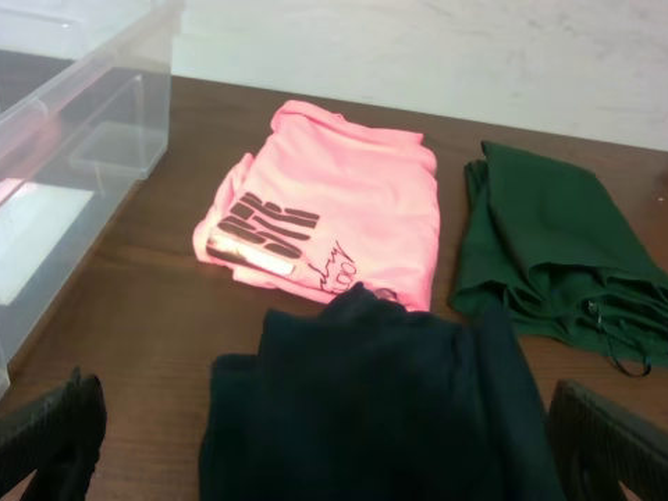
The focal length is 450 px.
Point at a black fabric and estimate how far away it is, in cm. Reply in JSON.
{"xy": [379, 405], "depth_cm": 24.3}
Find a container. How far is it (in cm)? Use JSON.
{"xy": [20, 50], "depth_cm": 44.3}
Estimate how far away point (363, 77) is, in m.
0.581
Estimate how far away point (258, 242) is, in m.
0.318
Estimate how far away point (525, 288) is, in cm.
30.5
